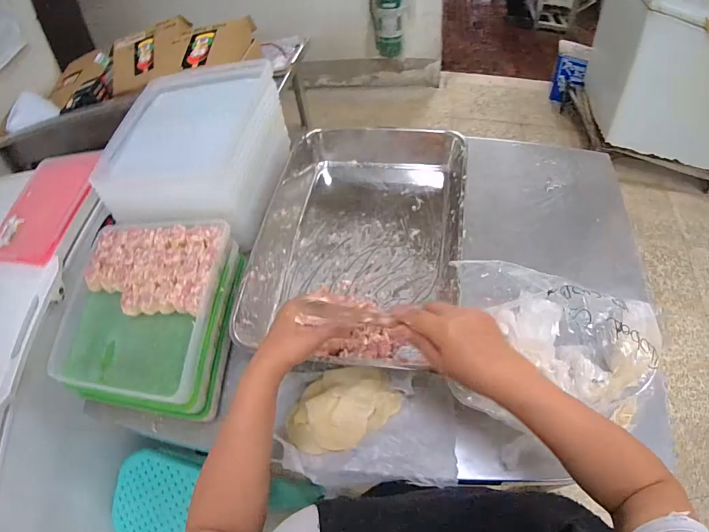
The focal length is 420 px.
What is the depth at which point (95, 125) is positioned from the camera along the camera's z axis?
963 millimetres

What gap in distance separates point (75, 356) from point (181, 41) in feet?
2.746

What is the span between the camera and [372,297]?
0.675 m

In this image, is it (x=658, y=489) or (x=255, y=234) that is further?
(x=255, y=234)

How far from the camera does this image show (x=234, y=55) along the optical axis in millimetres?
944

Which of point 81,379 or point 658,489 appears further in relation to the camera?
point 81,379

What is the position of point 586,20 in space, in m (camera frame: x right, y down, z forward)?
(2.019, -2.341, 2.969)

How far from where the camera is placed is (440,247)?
709 mm

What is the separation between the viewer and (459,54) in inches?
113.61

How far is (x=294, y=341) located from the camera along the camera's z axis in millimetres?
456

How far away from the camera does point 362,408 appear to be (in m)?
0.574

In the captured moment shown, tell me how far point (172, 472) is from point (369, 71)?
2.266 m

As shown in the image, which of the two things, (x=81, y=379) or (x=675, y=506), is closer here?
(x=675, y=506)

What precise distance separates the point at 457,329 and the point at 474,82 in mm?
2485

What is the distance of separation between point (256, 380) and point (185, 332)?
220 millimetres

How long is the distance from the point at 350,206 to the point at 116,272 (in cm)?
45.0

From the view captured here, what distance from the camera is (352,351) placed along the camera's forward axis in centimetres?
59.1

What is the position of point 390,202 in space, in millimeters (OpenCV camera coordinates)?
(67, -119, 787)

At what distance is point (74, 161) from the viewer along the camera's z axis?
1080mm

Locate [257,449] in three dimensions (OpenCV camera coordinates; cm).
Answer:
(-10.5, 18.5, 39.7)

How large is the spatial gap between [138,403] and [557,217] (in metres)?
0.793
